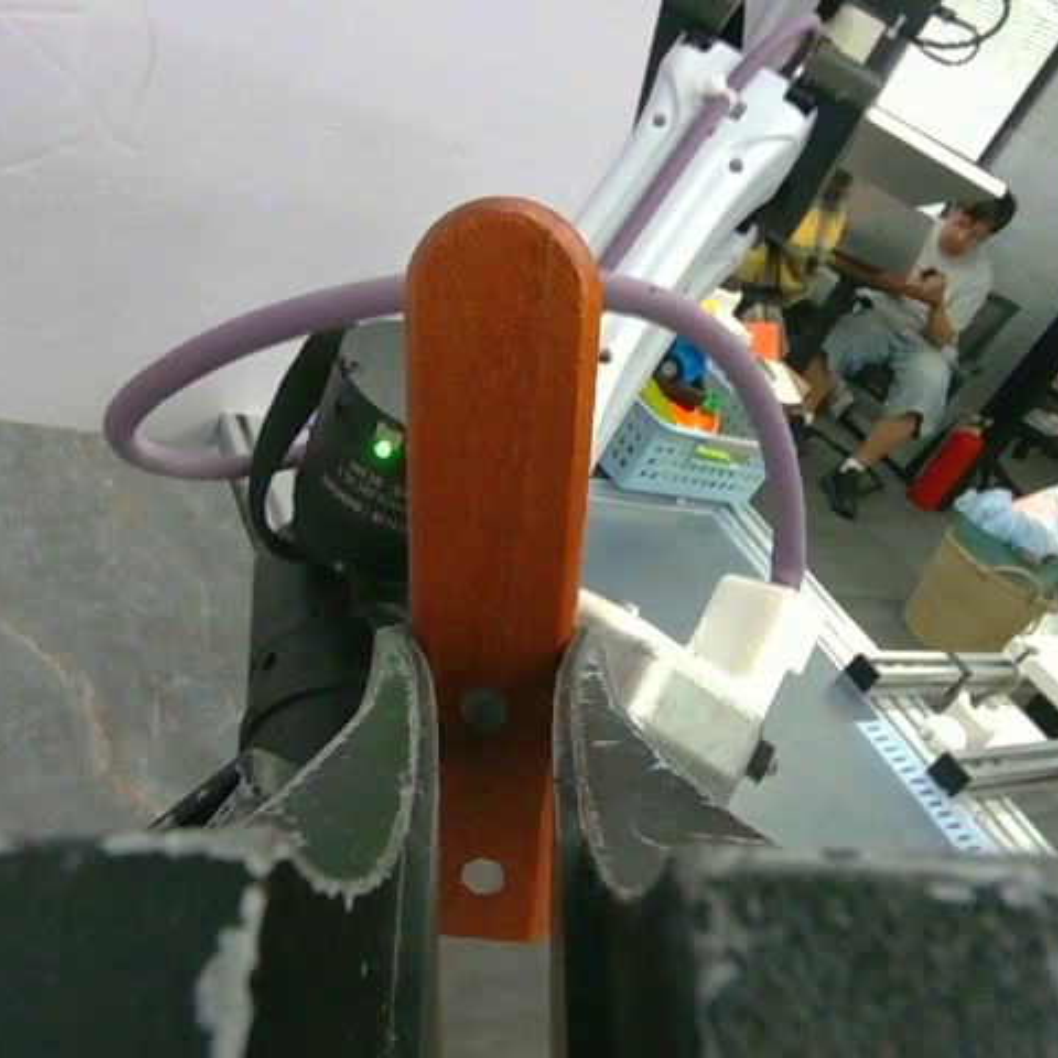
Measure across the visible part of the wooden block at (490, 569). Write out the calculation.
Real size ~ 2.3 cm
Endpoints: (411, 569), (578, 569)
Size in the image = 578 - 411 = 167 px
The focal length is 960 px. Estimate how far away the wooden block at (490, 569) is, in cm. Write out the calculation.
Distance = focal length * real size / size in the image = 960 * 2.3 / 167 = 13.2 cm
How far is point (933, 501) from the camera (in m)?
4.15
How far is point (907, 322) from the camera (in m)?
3.62
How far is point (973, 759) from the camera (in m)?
0.80
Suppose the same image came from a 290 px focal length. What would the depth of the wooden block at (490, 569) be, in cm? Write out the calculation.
Distance = focal length * real size / size in the image = 290 * 2.3 / 167 = 4.0 cm
